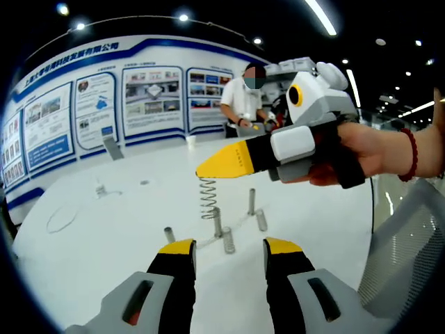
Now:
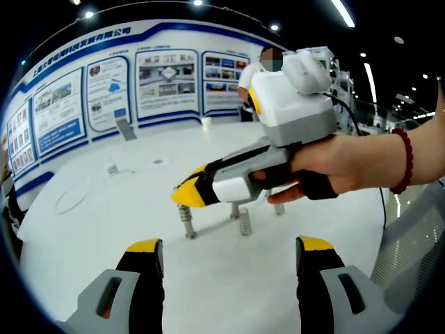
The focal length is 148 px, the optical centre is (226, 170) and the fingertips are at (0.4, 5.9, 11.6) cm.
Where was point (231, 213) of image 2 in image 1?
[215, 233]
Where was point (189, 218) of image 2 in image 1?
[174, 239]
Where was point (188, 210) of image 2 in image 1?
[172, 232]
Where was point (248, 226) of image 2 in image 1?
[232, 244]
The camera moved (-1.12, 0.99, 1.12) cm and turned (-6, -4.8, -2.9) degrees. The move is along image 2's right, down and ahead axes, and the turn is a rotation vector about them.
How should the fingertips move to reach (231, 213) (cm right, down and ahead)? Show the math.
Match in image 1: (215, 233)
Lens distortion: small
With the camera's turn undone = (215, 233) rotated by (6, 4.8, 2.9) degrees = (225, 215)
Shift in x = 225 - 231 = -6 px, too small to triangulate
Estimated depth ~ 23.7 cm
Right of the camera ~ 0.9 cm
Down from the camera ~ 7.2 cm
From the fingertips = (right, down, depth) - fingertips = (0.9, 7.2, 23.7) - (0.4, 5.9, 11.6) = (0.5, 1.3, 12.1) cm
Between the fingers? no
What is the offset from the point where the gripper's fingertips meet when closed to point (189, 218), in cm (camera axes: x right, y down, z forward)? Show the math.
Match in image 1: (174, 239)
Lens distortion: too large to triangulate
Estimated depth ~ 18.1 cm
Right of the camera ~ -4.8 cm
Down from the camera ~ 6.2 cm
From the fingertips = (right, down, depth) - fingertips = (-4.8, 6.2, 18.1) - (0.4, 5.9, 11.6) = (-5.2, 0.3, 6.5) cm
Between the fingers? no
